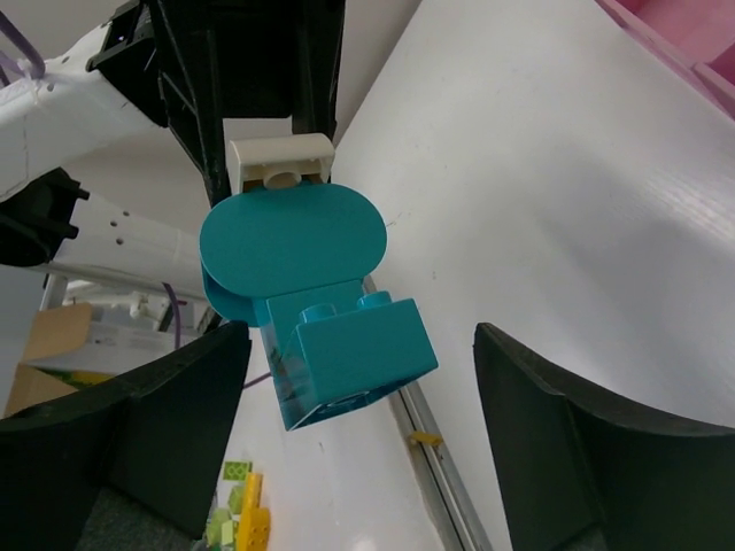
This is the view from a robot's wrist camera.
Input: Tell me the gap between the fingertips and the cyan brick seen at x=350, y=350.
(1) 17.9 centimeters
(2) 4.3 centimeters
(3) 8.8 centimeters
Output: 2
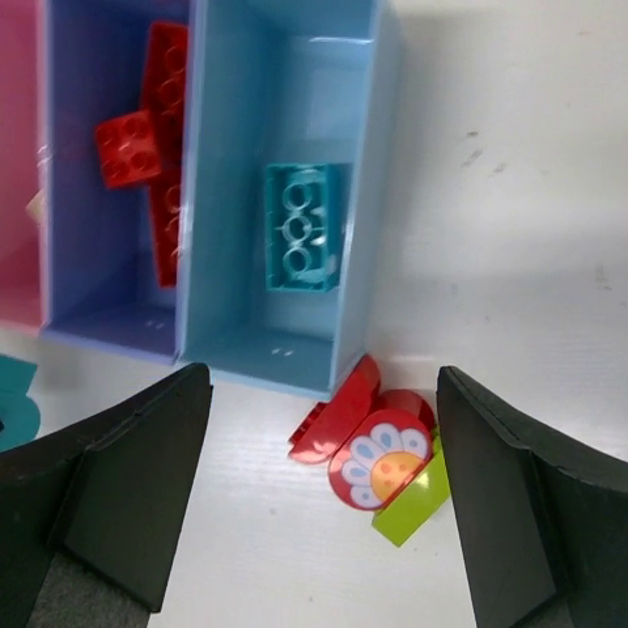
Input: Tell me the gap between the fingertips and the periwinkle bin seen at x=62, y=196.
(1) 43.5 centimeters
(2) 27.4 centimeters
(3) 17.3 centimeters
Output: 3
